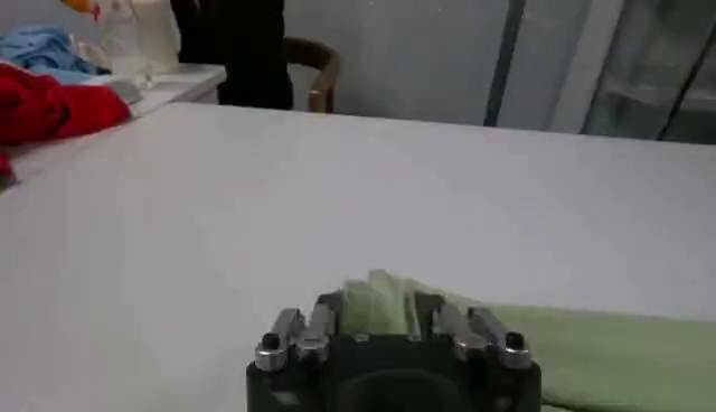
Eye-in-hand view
* **depth difference (the spot at x=383, y=69 farther than the spot at x=672, y=44):** 2.3 ft.
* **depth difference (the spot at x=366, y=80 farther than the spot at x=616, y=101):** 1.6 ft.
* **the spot at x=384, y=65 depth estimate:** 5.7 ft.
* **the spot at x=455, y=113 z distance from camera:** 6.0 ft.
* **the spot at x=380, y=43 observed depth:** 5.5 ft.
* **dist the spot at x=384, y=65 to the spot at x=366, y=80:** 0.4 ft.
* **the spot at x=383, y=69 ↔ the spot at x=455, y=113 distance:** 1.4 ft.
